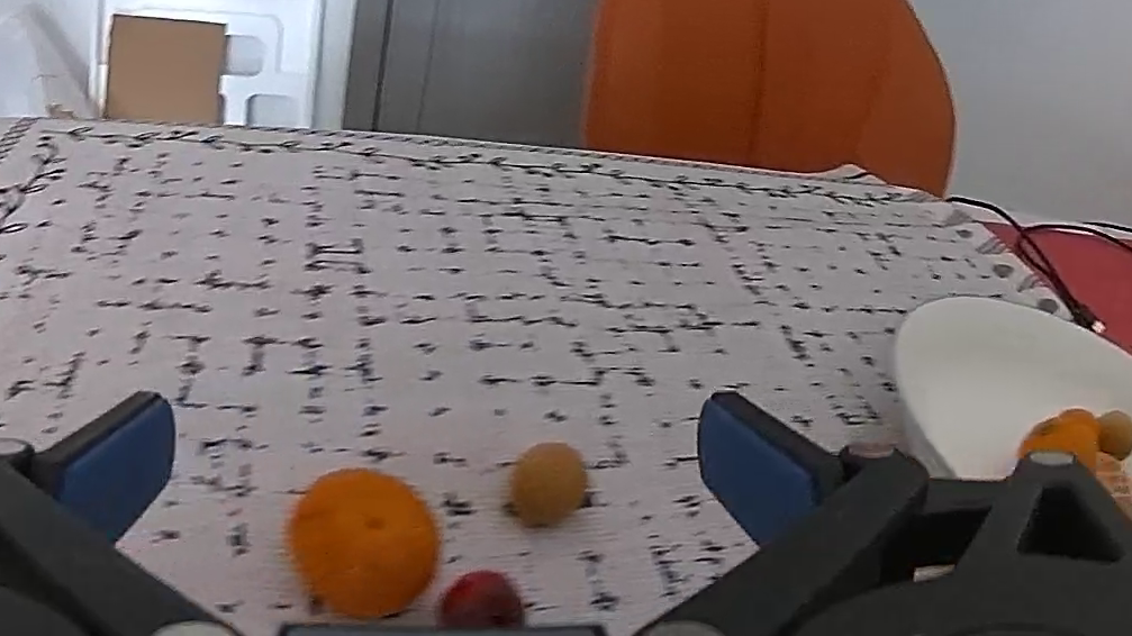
Prompt: Gust hitting the white plate at pixel column 976, row 366 on its outward-facing side: would it move right or left in the photo?
Response: Left

Prompt: Sliding a ruler held flat across the picture from its bottom edge upward, which of the brownish round fruit at pixel column 551, row 473 or the dark red round fruit at pixel column 482, row 600 does the ruler reach first?
Response: The dark red round fruit

